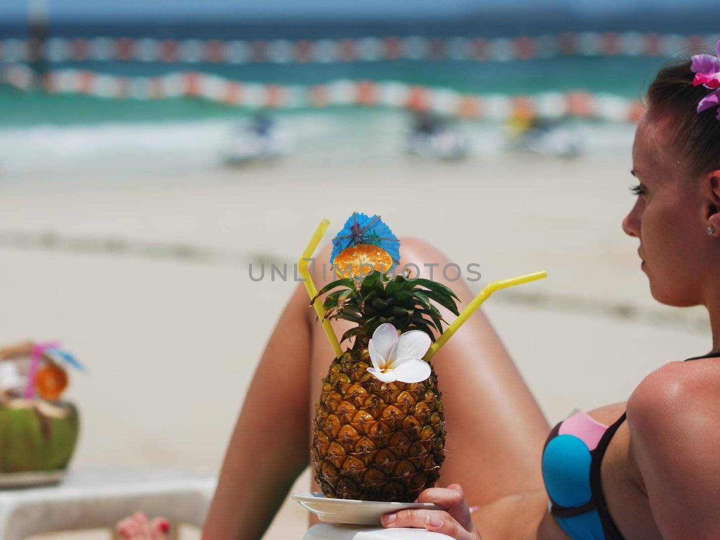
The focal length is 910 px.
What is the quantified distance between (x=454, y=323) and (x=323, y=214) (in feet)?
32.0

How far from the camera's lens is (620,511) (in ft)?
4.55

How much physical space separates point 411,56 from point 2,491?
21.7m

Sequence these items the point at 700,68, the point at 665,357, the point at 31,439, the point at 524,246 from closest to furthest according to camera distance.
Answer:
1. the point at 700,68
2. the point at 31,439
3. the point at 665,357
4. the point at 524,246

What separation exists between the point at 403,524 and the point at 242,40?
24430 mm

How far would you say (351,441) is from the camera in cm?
117

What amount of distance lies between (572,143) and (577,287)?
29.3 feet

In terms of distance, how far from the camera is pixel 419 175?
14278 millimetres

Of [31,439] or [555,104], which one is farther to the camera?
[555,104]

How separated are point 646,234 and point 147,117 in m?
19.6

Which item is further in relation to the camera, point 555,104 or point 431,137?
point 555,104

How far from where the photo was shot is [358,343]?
4.07 feet

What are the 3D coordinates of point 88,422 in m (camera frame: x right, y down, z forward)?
(-1.46, 0.82, 4.94)

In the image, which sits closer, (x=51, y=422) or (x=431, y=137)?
(x=51, y=422)

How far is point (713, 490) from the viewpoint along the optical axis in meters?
1.10

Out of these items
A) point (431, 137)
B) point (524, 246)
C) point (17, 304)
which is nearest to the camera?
point (17, 304)

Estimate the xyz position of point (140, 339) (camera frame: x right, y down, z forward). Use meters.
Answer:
(-1.55, 0.49, 6.47)

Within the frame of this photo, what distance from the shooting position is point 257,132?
56.6 ft

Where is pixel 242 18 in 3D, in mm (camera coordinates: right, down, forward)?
(-3216, -6890, 25105)

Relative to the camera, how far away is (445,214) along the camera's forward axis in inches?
423

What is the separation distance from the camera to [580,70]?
2229 centimetres

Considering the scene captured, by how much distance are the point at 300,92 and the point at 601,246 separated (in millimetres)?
14046

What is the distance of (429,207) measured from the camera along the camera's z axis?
36.6 feet
